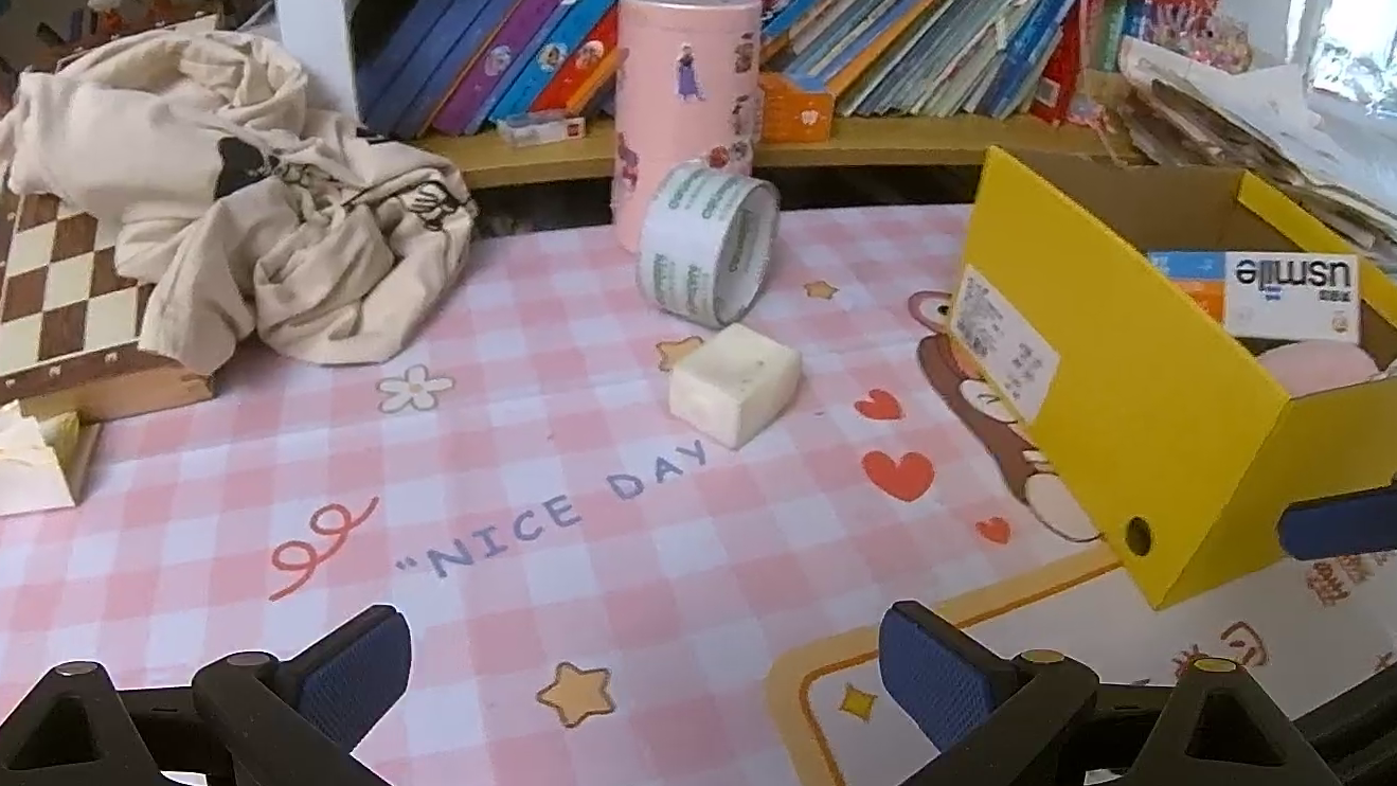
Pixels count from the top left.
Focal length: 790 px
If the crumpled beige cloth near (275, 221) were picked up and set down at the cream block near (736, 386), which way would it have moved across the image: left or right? right
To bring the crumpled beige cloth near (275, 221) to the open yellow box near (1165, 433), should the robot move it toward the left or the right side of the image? right
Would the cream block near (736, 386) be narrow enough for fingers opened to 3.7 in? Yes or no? yes
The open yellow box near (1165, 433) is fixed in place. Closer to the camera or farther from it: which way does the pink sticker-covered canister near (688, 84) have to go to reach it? closer
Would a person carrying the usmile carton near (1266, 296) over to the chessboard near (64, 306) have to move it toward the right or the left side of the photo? left
